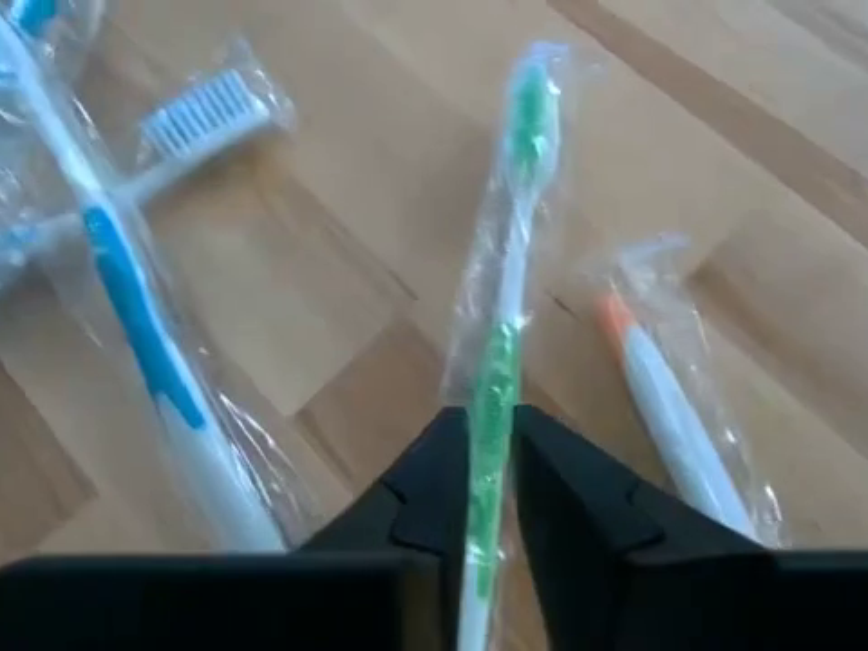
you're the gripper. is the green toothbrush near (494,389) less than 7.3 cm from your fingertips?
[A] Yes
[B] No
A
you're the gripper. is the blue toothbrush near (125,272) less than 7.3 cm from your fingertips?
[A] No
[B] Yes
A
